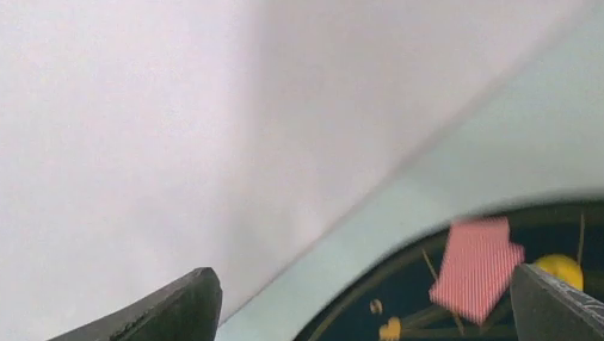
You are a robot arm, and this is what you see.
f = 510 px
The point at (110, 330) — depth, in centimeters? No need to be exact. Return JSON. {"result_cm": 10}
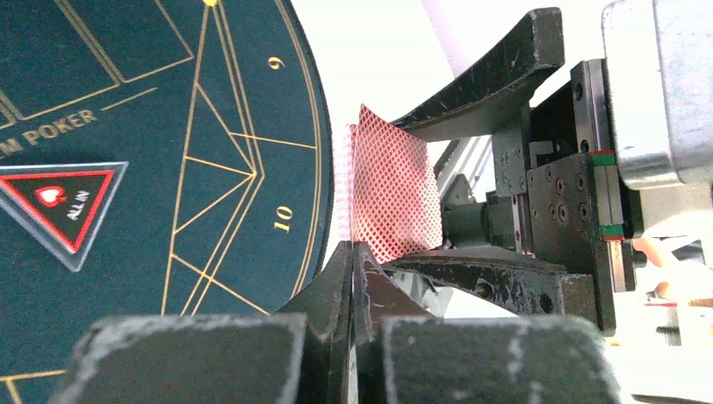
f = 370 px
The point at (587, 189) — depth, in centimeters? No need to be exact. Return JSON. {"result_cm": 12}
